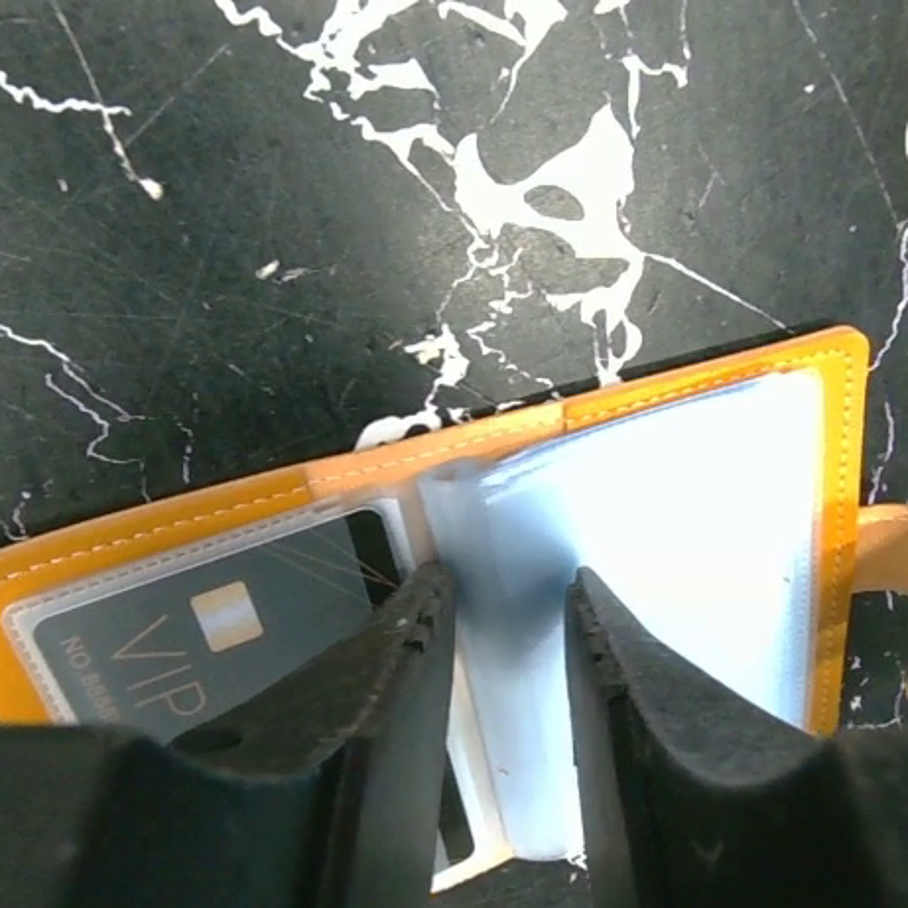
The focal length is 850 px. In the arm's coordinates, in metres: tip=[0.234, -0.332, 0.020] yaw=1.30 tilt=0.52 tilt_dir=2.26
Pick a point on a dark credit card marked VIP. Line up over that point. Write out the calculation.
Dark credit card marked VIP: pixel (201, 633)
Spot straight below the gripper: (504, 582)
Gap right in the image ≈ -0.051 m
Gap up in the image ≈ 0.000 m
Image right, in the arm's axes = (cos(yaw), sin(yaw)) = (cos(1.30), sin(1.30)) = (0.267, 0.964)
Image up, in the arm's axes = (-sin(yaw), cos(yaw)) = (-0.964, 0.267)
Move = gap right * image right + gap up * image up = -0.051 * (0.267, 0.964) + 0.000 * (-0.964, 0.267) = (-0.014, -0.049) m
Target = tip + move = (0.234, -0.332) + (-0.014, -0.049) = (0.220, -0.381) m
Distance to move = sqrt((-0.014)^2 + (-0.049)^2) = 0.051 m
Lined up to begin with (within 0.02 m)? 0.051 >= 0.02, so no
